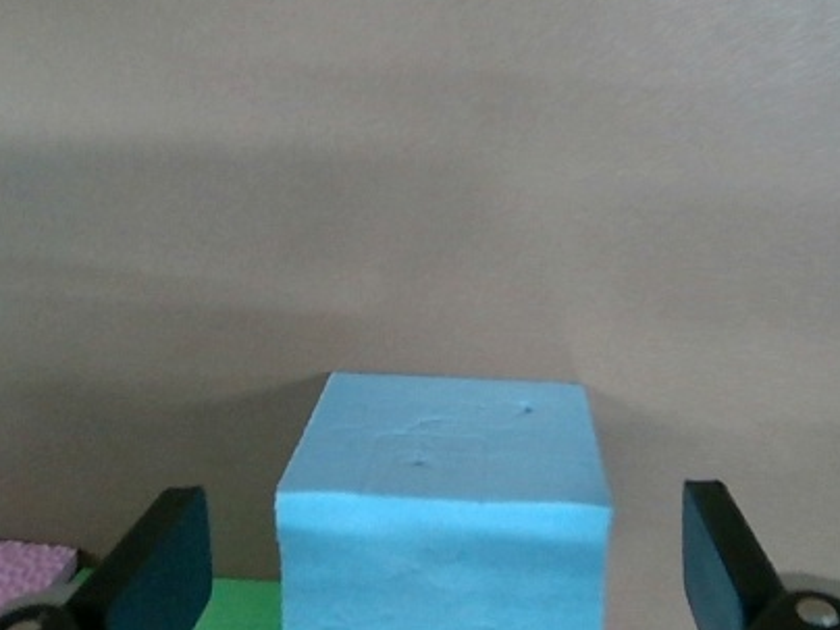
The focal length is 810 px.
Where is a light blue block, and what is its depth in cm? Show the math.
Pixel: (445, 502)
Endpoints: (279, 536), (608, 536)
Apparent span = 608 - 279 = 329 px
Physical span ≈ 5.6 cm
Distance from the camera = focal length * physical span / apparent span = 810 * 5.6 / 329 = 13.8 cm
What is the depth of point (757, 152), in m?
0.188
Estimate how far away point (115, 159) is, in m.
0.185
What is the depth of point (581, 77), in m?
0.183
